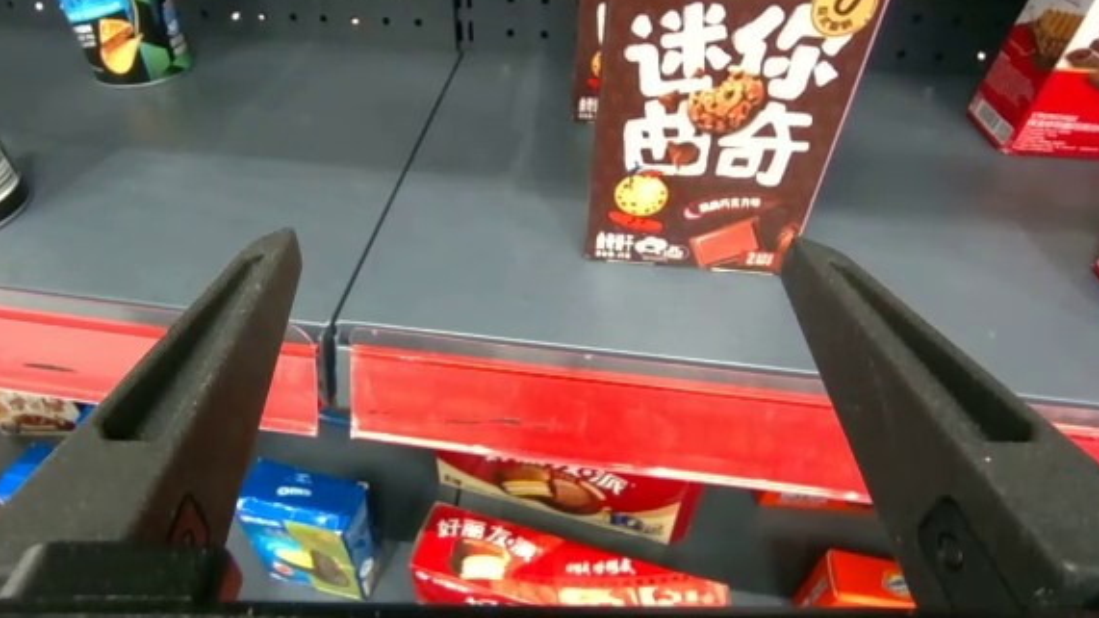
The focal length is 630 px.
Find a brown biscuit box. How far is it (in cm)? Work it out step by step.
Location: (745, 2)
Edge pixels: (606, 79), (850, 100)
Size in the image = √((850 − 606)² + (100 − 79)²) = 245 px
Actual size ≈ 8.7 cm
Depth = focal length × actual size ÷ size in the image = 630 × 8.7 ÷ 245 = 22.4 cm
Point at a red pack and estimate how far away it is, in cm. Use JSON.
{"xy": [485, 563], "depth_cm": 48.8}
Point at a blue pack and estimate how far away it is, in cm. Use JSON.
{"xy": [301, 511], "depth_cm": 49.6}
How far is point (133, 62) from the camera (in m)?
0.419
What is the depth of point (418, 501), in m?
0.633
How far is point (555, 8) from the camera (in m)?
0.441
